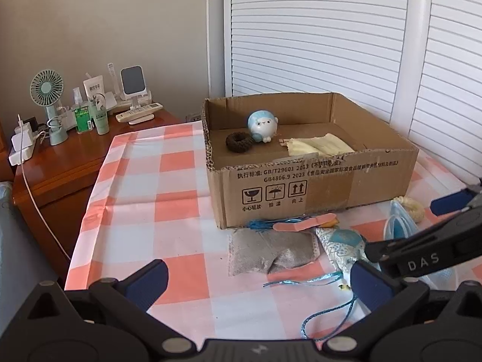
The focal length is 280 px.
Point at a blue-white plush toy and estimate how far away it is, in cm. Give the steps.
Location: (261, 122)
Endpoints: (261, 141), (263, 110)
Apparent size = √((263 - 261)² + (141 - 110)²) = 31 px
True size ≈ 5.0 cm
Distance from the camera = focal length × true size / apparent size = 280 × 5.0 / 31 = 45.2 cm
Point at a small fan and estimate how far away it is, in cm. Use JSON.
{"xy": [48, 83], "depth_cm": 54.6}
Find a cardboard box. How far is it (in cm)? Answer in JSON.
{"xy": [250, 185], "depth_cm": 27.4}
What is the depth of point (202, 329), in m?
0.212
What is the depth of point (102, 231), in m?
0.292
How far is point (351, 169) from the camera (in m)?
0.293
